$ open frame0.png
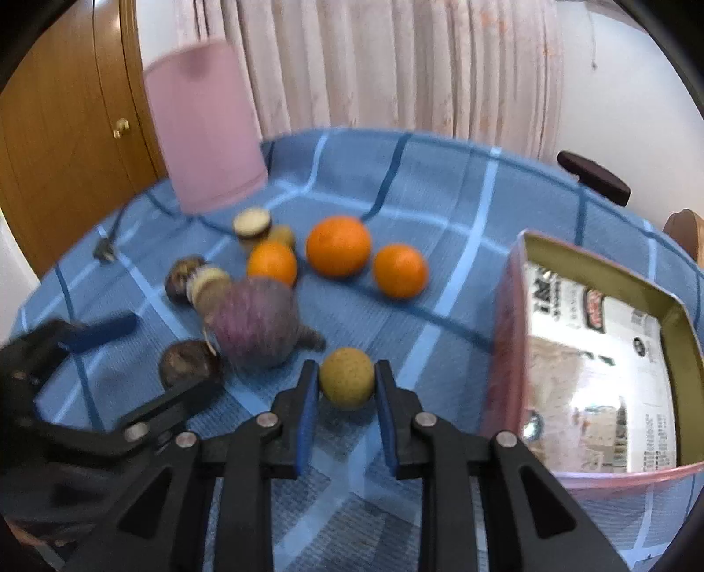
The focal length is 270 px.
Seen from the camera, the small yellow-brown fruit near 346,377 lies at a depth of 10.6 centimetres.
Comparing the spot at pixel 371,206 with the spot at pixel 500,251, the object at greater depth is the spot at pixel 371,206.
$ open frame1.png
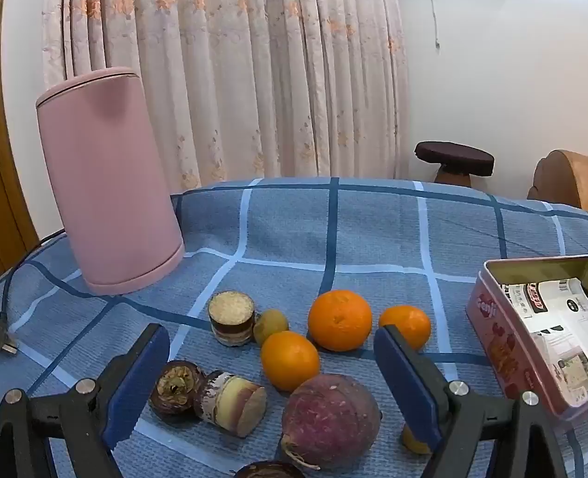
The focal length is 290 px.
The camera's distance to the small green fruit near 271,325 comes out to 19.2 centimetres.
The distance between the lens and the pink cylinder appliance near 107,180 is 22.1 centimetres.
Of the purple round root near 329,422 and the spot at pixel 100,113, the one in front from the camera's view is the purple round root near 329,422.
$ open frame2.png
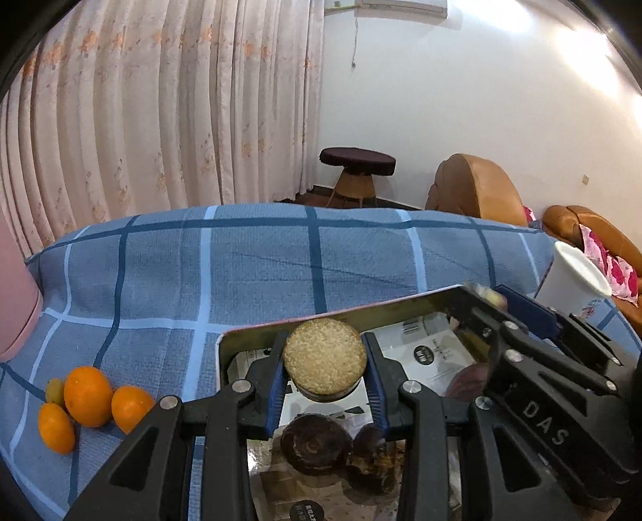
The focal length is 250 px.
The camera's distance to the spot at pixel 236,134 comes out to 121.3 centimetres.
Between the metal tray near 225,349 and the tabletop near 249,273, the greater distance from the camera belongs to the tabletop.
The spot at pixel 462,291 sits 12.3 centimetres from the camera.
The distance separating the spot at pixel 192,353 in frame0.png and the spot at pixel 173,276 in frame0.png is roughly 8.4 centimetres.
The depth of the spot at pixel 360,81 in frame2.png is 175.3 centimetres.
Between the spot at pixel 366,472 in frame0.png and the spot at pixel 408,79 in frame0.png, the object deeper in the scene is the spot at pixel 408,79 in frame0.png.
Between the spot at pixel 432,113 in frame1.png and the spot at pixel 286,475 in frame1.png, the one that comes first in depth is the spot at pixel 286,475 in frame1.png.
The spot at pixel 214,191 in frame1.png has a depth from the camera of 36.0 centimetres.
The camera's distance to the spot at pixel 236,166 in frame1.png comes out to 116.1 centimetres.
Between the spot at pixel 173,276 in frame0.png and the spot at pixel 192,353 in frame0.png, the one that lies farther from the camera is the spot at pixel 173,276 in frame0.png.
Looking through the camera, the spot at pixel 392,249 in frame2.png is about 23.9 centimetres away.
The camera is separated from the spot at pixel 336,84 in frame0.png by 78.6 centimetres.
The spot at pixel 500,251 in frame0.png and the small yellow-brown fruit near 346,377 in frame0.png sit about 17.9 centimetres from each other.
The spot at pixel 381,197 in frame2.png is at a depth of 241.1 centimetres.
